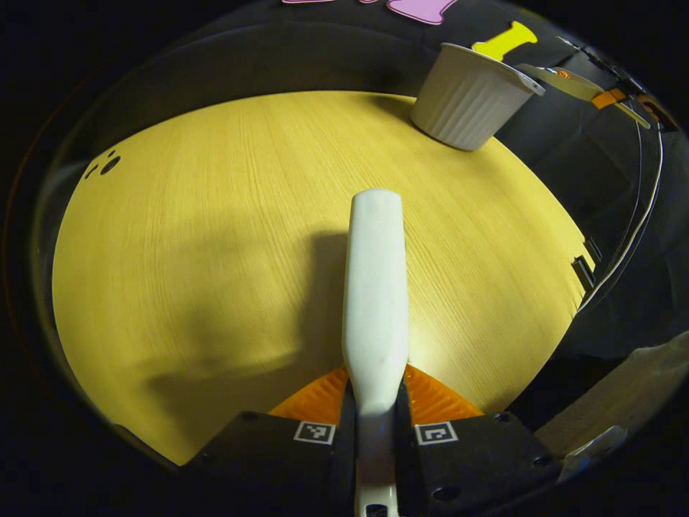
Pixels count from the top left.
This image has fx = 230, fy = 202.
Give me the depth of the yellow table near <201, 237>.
174 mm
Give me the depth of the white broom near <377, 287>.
110 mm
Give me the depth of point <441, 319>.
174 mm
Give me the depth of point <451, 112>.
243 mm
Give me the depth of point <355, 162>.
241 mm
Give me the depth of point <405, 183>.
239 mm
